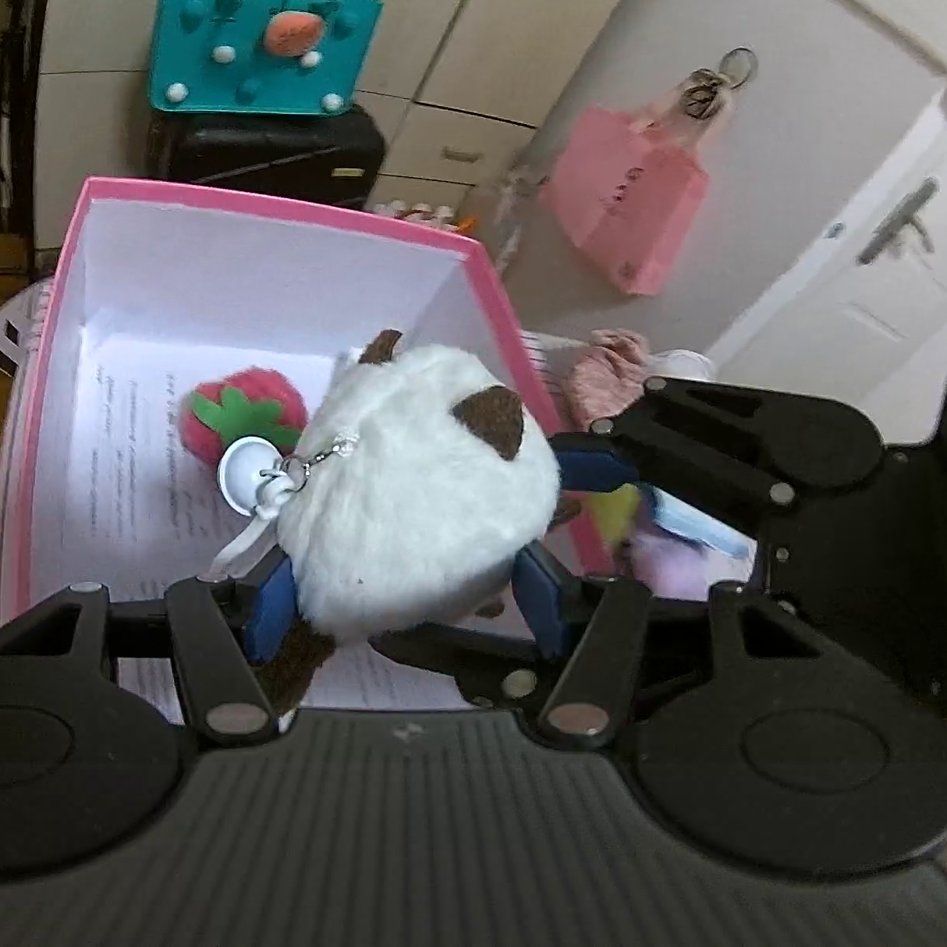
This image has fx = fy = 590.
From the image, the width of the white round plush @ (422, 495) is estimated at 6.0 centimeters.
When the pink box and the white round plush @ (422, 495) are compared by camera distance, the farther is the pink box.
The strawberry plush @ (250, 413) lies at roughly 26.6 centimeters from the camera.
The depth of the pink cloth is 38.8 centimeters.
